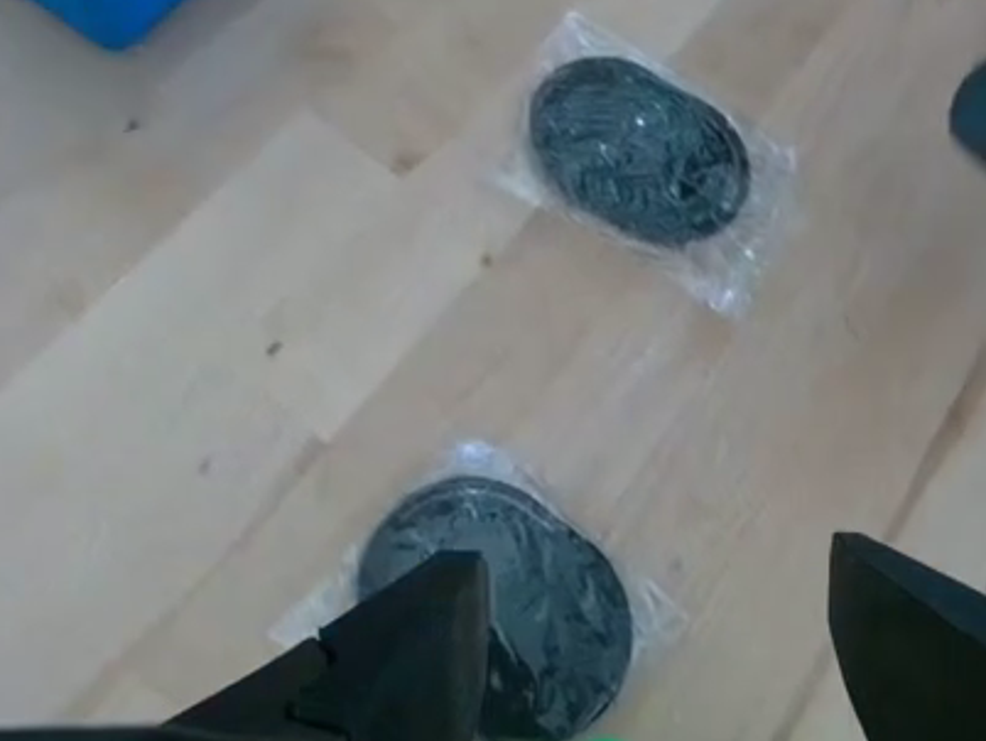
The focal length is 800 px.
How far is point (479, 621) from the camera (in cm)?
9.6
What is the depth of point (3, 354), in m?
0.26
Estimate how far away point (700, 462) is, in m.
0.30
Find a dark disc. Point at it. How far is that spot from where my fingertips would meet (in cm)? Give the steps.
Where the fingertips would meet: pixel (653, 562), depth: about 11.0 cm
Dark disc: pixel (560, 639), depth: about 26.8 cm
Forward = object depth - fingertip depth = 26.8 - 11.0 = 15.8 cm
Right of the fingertips: about -1.7 cm
Down from the fingertips: about 5.4 cm
Straight-line distance = sqrt(forward^2 + right^2 + down^2) = sqrt(15.8^2 + (-1.7)^2 + 5.4^2) = 16.8 cm
